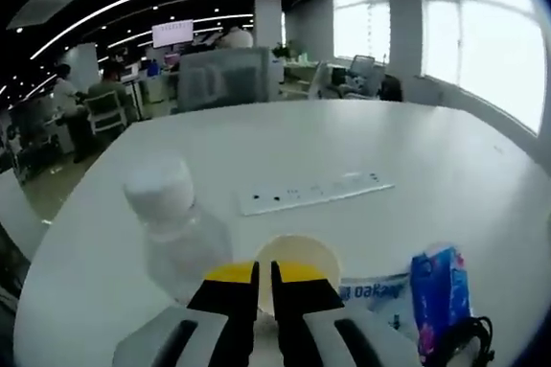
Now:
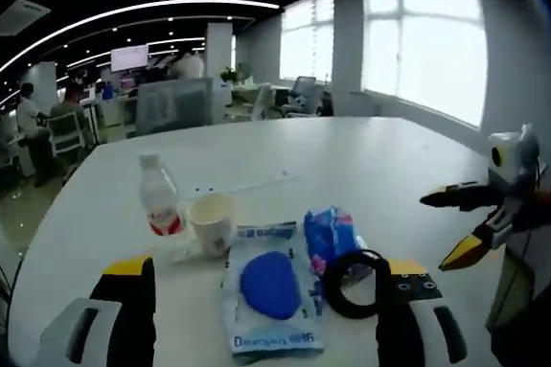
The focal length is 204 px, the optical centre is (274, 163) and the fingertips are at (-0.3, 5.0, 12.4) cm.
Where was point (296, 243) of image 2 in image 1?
[404, 305]
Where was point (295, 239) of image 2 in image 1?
[404, 297]
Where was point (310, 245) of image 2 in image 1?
[419, 306]
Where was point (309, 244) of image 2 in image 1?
[416, 304]
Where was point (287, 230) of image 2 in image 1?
[397, 286]
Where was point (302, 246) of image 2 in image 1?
[409, 308]
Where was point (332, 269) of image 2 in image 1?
[441, 346]
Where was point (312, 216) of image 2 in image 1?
[427, 259]
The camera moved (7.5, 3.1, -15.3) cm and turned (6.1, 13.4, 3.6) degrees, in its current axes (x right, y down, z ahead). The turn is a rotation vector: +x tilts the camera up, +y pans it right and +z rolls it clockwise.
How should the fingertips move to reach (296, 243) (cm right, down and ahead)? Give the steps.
Match in image 1: (404, 305)
Lens distortion: too large to triangulate
Estimated depth ≈ 31.1 cm
Right of the camera ≈ 3.5 cm
Down from the camera ≈ 13.0 cm
Offset = (right, down, depth) − fingertips = (3.5, 13.0, 31.1) − (-0.3, 5.0, 12.4) = (3.8, 8.0, 18.7) cm
Between the fingers? no
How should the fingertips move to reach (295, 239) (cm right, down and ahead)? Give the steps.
Match in image 1: (404, 297)
Lens distortion: too large to triangulate
Estimated depth ≈ 32.0 cm
Right of the camera ≈ 3.4 cm
Down from the camera ≈ 12.5 cm
Offset = (right, down, depth) − fingertips = (3.4, 12.5, 32.0) − (-0.3, 5.0, 12.4) = (3.7, 7.5, 19.6) cm
Between the fingers? no
